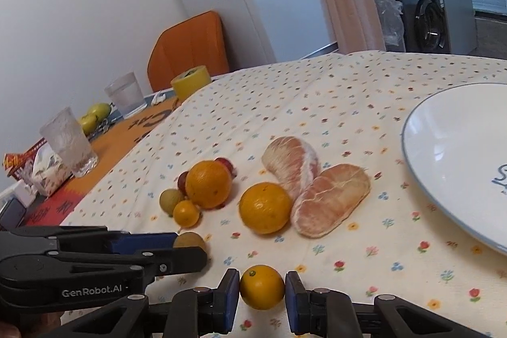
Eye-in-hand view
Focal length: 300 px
**Question:** In the real world, how wide is the small orange seen at column 209, row 178 in inches? Tell me briefly.
**Answer:** 1.6 in, roughly.

**Question:** Check which of the yellow tape roll seen at column 187, row 83 and the small orange seen at column 209, row 178 is farther from the camera. Answer in a sentence.
**Answer:** I think the yellow tape roll.

**Question:** What's the distance to the white plate seen at column 493, row 152 from the camera position in inches? Answer in a sentence.
**Answer:** The white plate seen at column 493, row 152 sits about 7.7 in away.

